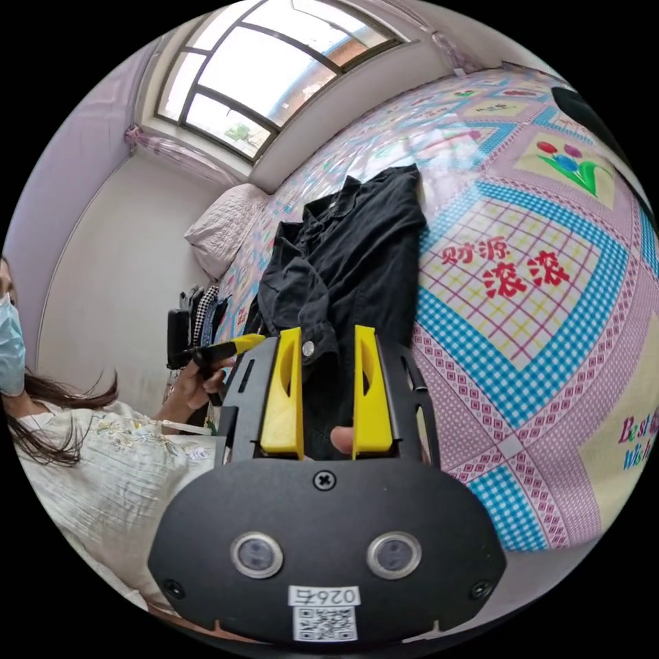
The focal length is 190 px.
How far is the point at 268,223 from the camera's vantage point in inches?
49.85

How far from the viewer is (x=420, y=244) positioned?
26.2 centimetres

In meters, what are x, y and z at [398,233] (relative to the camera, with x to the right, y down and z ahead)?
(0.104, -0.156, 0.260)

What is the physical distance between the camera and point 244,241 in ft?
6.054

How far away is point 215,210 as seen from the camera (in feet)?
5.601

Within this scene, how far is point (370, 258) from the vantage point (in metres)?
0.293

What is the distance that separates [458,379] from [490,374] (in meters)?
0.035

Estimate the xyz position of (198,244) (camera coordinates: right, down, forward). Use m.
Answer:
(-1.449, -1.019, 1.745)

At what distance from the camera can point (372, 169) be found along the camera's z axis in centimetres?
47.8

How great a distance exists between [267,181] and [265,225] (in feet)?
3.810

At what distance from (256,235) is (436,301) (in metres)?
1.644

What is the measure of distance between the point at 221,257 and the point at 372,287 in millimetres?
2166

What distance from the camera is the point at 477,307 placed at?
0.182 meters

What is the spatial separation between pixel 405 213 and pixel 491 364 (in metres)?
0.248

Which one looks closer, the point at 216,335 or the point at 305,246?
the point at 305,246

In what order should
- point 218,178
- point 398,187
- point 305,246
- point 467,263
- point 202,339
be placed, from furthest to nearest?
point 218,178 → point 202,339 → point 305,246 → point 398,187 → point 467,263

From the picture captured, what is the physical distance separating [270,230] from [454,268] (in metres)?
1.183

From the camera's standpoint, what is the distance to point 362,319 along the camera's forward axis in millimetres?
291

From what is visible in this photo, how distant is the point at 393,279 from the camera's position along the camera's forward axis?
0.250m

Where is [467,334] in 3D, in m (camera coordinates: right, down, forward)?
(0.152, -0.002, 0.183)

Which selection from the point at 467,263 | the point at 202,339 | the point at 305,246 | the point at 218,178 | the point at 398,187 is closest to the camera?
the point at 467,263

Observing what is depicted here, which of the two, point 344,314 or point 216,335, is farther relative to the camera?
point 216,335

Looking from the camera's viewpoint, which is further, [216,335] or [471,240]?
[216,335]
